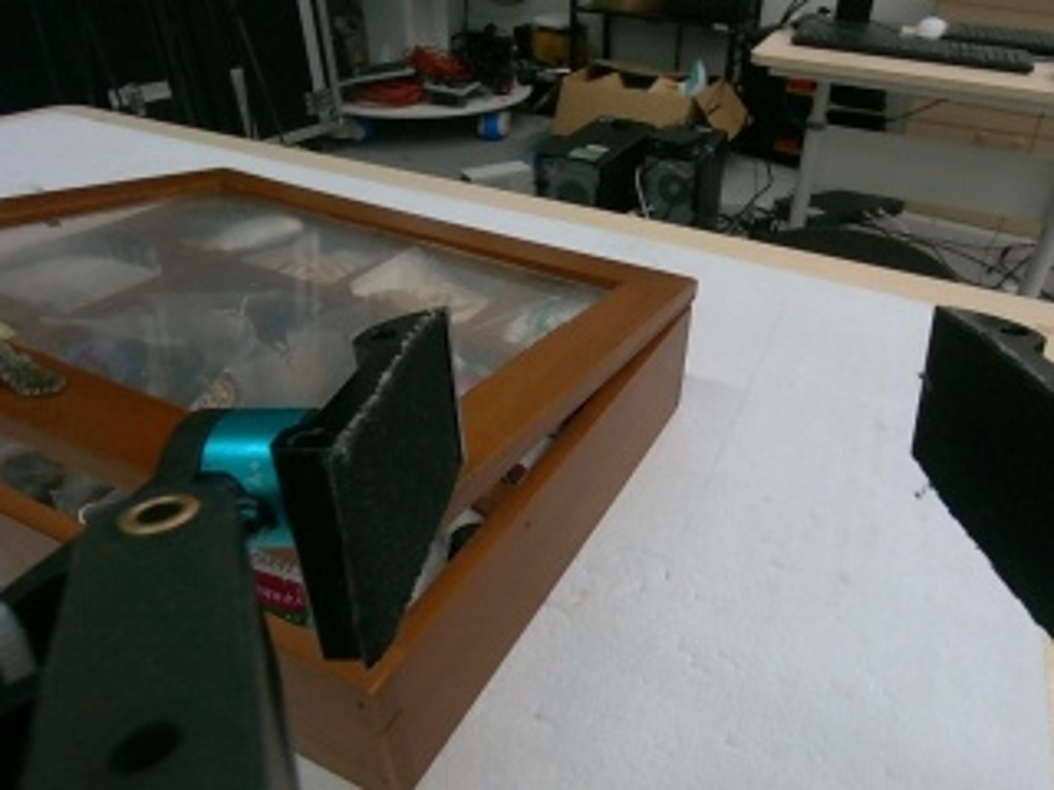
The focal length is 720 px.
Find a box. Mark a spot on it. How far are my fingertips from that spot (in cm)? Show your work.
Where the fingertips would meet: at (688, 435), depth ~ 11.2 cm
Box: at (604, 90), depth ~ 248.5 cm
Forward = object depth - fingertip depth = 248.5 - 11.2 = 237.3 cm
Right of the fingertips ~ -10.5 cm
Down from the fingertips ~ -106.2 cm
Distance = sqrt(forward**2 + right**2 + down**2) = sqrt(237.3**2 + (-10.5)**2 + (-106.2)**2) = 260.2 cm
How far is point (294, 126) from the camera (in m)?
2.48
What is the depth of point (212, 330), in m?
0.25
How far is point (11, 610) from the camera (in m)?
0.07
